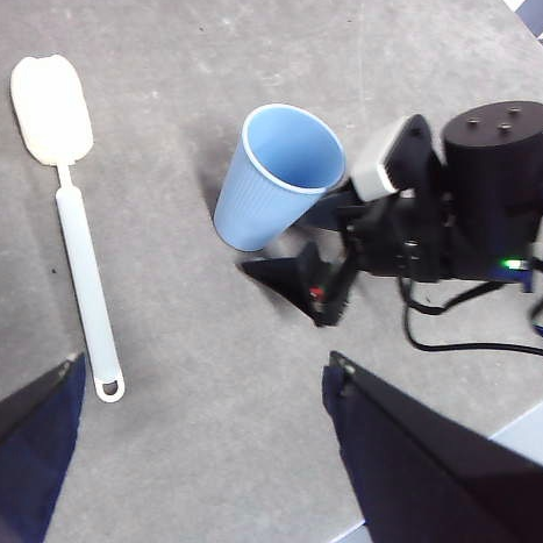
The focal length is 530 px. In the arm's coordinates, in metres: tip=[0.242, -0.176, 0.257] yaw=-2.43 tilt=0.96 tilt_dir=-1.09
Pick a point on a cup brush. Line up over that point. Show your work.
Cup brush: at (76, 242)
Going straight down, the gripper lands at: (82, 508)
Offset right in the image ≈ -0.030 m
Offset up in the image ≈ 0.175 m
Image right, in the arm's axes = (cos(yaw), sin(yaw)) = (cos(-2.43), sin(-2.43)) = (-0.757, -0.653)
Image up, in the arm's axes = (-sin(yaw), cos(yaw)) = (0.653, -0.757)
Move = offset right · image right + offset up · image up = -0.030 · (-0.757, -0.653) + 0.175 · (0.653, -0.757) = (0.137, -0.113) m
New position = tip + move = (0.242, -0.176) + (0.137, -0.113) = (0.379, -0.289) m
Length of the move = √(0.137² + (-0.113)²) = 0.178 m
Lined up before the move (within 0.02 m)? 0.178 ≥ 0.02, so no
